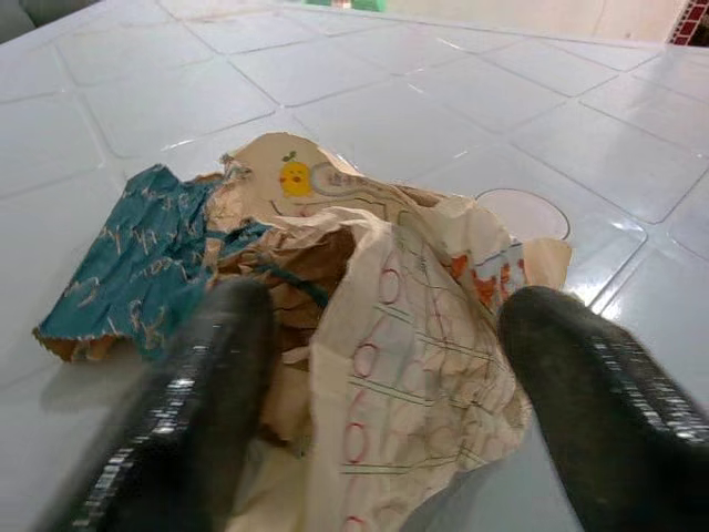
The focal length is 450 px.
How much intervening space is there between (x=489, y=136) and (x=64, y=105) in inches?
11.38

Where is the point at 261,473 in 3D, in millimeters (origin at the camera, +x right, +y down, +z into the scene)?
(-19, 41, 89)

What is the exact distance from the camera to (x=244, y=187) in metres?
0.14

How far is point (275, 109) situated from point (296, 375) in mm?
261

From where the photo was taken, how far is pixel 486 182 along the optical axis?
0.26 metres

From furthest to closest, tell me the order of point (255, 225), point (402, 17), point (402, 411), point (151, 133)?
point (402, 17) > point (151, 133) > point (255, 225) > point (402, 411)

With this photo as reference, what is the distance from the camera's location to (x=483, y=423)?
0.395 ft

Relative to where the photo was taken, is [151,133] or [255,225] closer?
[255,225]

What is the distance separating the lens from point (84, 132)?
277mm

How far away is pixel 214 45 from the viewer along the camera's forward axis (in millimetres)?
417

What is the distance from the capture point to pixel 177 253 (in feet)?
0.52

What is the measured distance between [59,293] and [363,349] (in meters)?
0.14

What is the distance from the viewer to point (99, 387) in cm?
14.2

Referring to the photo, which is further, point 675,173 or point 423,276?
point 675,173

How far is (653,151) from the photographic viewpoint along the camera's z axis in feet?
1.02

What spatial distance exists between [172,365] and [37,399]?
103mm

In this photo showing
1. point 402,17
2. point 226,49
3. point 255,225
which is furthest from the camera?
point 402,17

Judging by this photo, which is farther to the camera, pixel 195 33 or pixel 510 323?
pixel 195 33

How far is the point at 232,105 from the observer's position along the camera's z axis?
1.048ft

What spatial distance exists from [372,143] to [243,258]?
0.612 ft

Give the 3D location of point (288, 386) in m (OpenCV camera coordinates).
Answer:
(-0.015, 0.026, 0.098)

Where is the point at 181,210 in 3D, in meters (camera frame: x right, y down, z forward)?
(-0.067, -0.021, 0.171)
